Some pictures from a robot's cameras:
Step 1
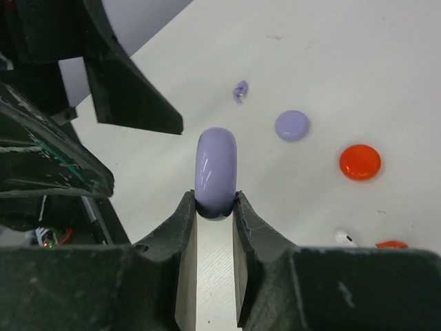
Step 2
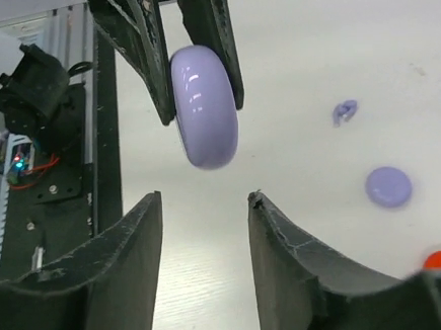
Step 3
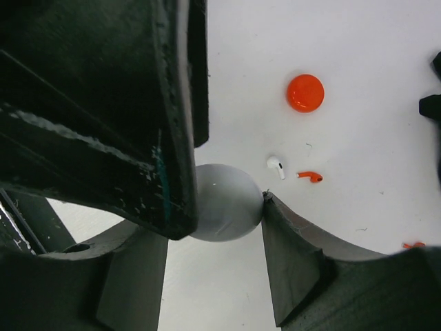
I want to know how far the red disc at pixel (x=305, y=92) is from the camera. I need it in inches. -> I'd say 13 inches.
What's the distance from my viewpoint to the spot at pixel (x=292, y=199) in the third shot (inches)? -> I'd estimate 14 inches.
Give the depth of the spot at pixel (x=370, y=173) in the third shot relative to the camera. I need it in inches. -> 15 inches or so.
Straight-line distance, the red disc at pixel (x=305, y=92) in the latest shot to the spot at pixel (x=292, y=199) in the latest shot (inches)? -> Looks like 5 inches.
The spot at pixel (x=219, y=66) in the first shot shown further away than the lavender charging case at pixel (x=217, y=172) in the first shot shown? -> Yes.
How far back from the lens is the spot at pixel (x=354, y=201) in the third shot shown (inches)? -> Estimated at 14 inches.
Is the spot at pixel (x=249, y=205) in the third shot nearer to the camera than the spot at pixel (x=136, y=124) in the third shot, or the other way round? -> The spot at pixel (x=136, y=124) in the third shot, it seems.
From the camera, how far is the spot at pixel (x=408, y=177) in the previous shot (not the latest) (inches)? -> About 18 inches from the camera.
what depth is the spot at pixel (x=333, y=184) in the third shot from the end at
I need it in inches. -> The camera is 14 inches from the spot at pixel (x=333, y=184) in the third shot from the end.
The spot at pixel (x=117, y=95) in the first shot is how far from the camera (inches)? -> I'd say 8 inches.
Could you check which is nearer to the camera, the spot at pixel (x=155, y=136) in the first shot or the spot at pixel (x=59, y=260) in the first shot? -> The spot at pixel (x=59, y=260) in the first shot is in front.
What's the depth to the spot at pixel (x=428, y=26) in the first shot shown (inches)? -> Close to 16 inches.
